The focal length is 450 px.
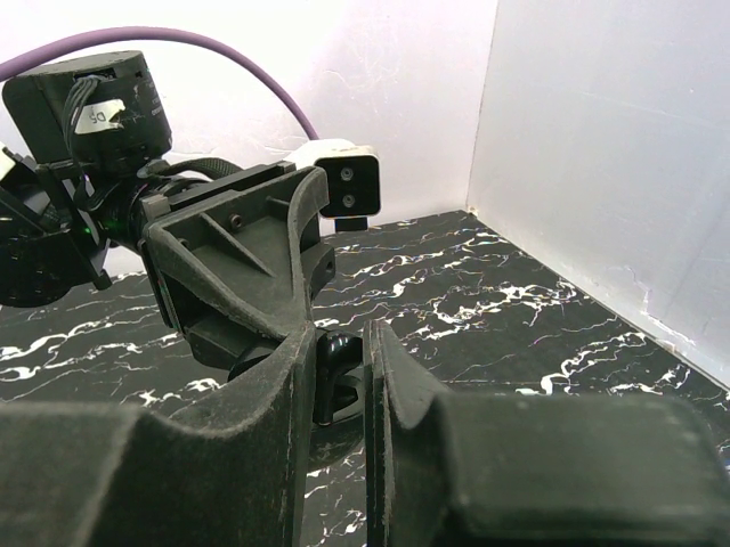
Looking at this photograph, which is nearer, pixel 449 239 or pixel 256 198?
pixel 256 198

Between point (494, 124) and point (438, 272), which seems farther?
point (494, 124)

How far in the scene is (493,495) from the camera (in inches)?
1.17

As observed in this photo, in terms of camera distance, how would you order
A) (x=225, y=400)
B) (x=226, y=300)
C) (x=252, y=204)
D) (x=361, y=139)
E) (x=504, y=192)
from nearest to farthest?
(x=225, y=400), (x=226, y=300), (x=252, y=204), (x=361, y=139), (x=504, y=192)

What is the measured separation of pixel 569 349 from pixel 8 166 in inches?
20.74

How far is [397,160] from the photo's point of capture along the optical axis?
2.460 feet

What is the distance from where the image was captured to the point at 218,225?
207 millimetres

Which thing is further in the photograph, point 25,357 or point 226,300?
point 25,357

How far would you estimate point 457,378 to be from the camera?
0.47 meters

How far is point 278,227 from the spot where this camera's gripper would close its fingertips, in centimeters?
9.0

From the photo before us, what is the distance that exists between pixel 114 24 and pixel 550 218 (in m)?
0.63

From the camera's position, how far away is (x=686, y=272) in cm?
52.0

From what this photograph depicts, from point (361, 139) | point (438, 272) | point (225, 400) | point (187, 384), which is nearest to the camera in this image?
point (225, 400)

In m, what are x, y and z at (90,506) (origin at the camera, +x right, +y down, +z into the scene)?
(-0.018, 0.015, 0.029)

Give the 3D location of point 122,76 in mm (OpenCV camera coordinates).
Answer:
(-120, -99, 218)

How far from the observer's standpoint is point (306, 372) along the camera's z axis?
96 mm

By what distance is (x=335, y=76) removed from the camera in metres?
0.64

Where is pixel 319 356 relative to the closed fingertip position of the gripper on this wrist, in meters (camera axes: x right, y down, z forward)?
(-0.006, 0.007, -0.010)

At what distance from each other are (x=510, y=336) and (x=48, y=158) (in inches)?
18.45

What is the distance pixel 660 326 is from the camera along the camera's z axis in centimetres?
55.3

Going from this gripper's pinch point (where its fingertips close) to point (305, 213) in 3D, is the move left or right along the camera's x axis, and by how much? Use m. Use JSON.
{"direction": "left", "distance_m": 0.023}

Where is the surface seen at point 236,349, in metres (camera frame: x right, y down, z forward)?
(-0.056, 0.031, 0.193)

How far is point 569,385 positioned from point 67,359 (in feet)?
1.75

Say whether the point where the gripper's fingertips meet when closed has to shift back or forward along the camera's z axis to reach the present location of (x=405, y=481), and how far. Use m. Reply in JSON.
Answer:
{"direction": "back", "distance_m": 0.097}

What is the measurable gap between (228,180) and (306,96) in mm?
456

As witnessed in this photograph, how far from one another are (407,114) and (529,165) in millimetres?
209

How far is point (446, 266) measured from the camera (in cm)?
65.7
